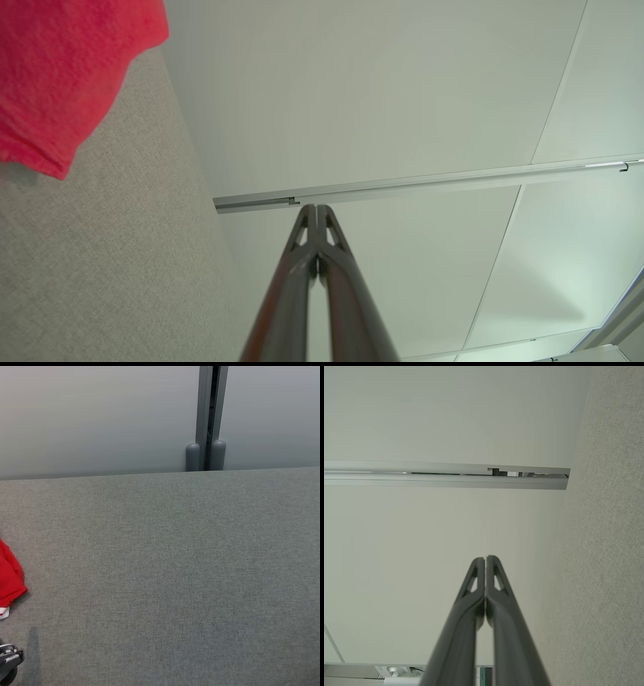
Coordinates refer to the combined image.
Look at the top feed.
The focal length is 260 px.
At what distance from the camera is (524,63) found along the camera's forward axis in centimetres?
57.6

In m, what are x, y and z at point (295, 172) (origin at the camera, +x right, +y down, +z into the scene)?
(-0.074, -0.024, 0.694)

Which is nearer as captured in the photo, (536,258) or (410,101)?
(410,101)

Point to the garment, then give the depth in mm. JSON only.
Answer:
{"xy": [52, 74], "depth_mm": 117}

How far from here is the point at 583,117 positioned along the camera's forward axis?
655mm

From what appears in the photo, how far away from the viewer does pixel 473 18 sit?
1.704 feet

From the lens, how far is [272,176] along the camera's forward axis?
27.33 inches

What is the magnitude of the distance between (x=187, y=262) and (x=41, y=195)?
0.613 ft

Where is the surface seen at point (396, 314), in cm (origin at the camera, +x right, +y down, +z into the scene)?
(30.7, 55.7, 106.9)

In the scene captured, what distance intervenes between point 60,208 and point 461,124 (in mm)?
738

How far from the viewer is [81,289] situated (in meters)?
0.162

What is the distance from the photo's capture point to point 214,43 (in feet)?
1.687

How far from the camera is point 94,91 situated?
0.138 meters

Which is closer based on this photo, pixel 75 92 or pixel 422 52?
pixel 75 92

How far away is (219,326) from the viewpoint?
0.380 metres

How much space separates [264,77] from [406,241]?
0.670 m

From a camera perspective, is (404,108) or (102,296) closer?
(102,296)

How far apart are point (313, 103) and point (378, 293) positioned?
75.7cm
